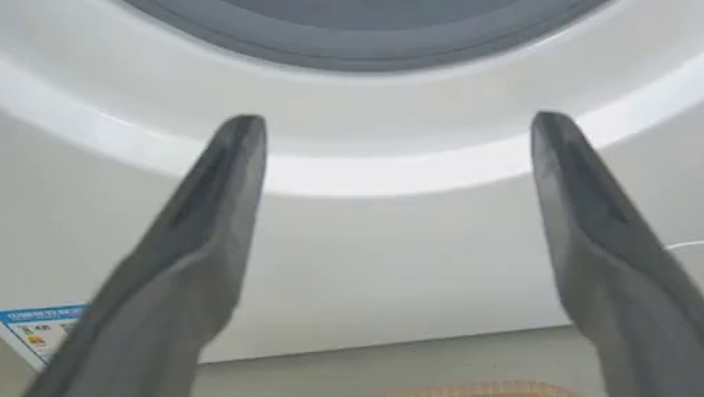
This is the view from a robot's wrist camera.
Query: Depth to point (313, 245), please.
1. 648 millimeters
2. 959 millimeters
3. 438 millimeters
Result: 3.
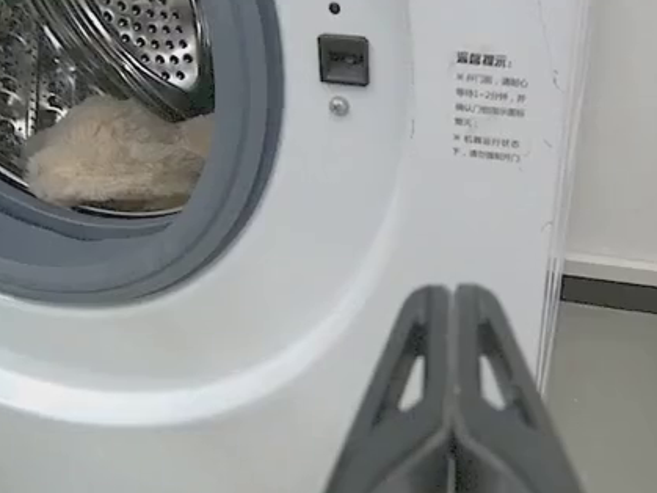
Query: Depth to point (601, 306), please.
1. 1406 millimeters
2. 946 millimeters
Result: 2.
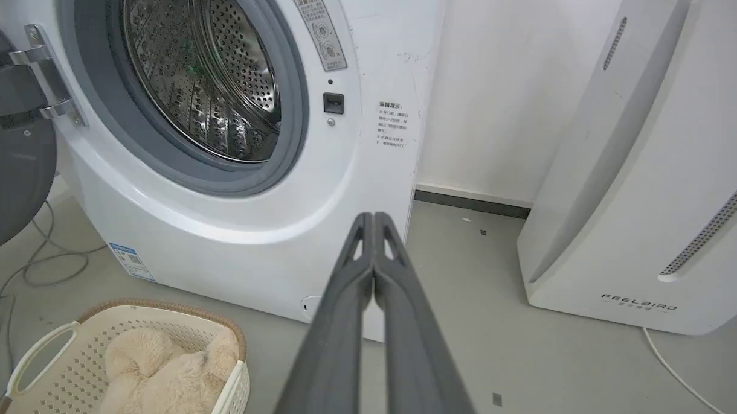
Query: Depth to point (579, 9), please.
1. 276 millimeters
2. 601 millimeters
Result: 2.
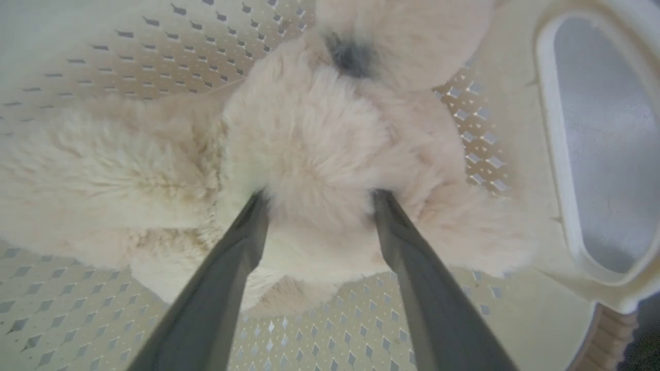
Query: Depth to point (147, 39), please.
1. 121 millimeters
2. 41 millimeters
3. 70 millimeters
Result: 1.
